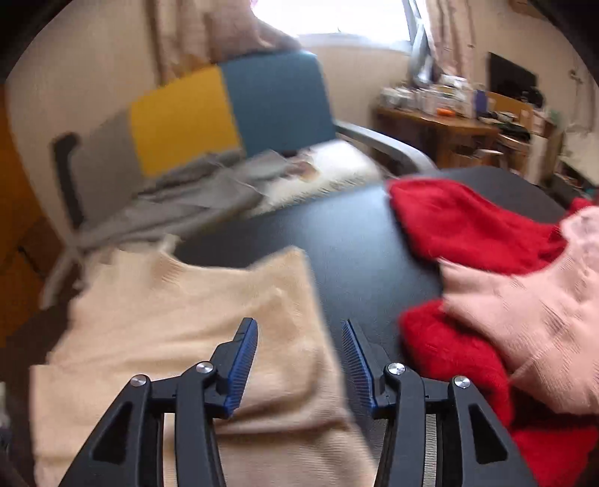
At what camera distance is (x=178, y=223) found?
1.886ft

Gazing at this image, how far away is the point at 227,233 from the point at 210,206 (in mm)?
286

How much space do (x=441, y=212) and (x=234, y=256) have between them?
28.9cm

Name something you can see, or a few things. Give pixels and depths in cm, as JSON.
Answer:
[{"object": "red garment", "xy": [460, 228], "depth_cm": 24.9}, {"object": "cluttered wooden desk", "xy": [442, 127], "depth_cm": 68.9}, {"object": "chair", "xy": [225, 112], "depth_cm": 66.3}]

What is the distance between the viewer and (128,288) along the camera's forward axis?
274mm

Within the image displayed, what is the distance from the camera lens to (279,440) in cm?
12.7

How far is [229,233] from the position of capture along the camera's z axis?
342 mm

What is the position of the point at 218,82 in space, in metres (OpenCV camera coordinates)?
(-0.295, -0.655, 0.607)

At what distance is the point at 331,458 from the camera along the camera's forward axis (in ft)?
0.37

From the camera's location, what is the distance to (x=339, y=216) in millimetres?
323

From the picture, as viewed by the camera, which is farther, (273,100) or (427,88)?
(427,88)

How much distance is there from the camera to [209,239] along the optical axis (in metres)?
0.34

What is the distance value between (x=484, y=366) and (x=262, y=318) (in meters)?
0.18

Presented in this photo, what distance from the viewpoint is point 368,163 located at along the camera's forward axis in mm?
650

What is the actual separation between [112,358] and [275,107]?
0.86 m

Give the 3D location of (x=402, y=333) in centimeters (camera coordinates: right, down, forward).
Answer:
(8.9, 6.1, 17.9)

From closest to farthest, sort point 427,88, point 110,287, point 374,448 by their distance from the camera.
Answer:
point 374,448, point 110,287, point 427,88

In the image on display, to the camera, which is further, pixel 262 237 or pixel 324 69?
pixel 324 69
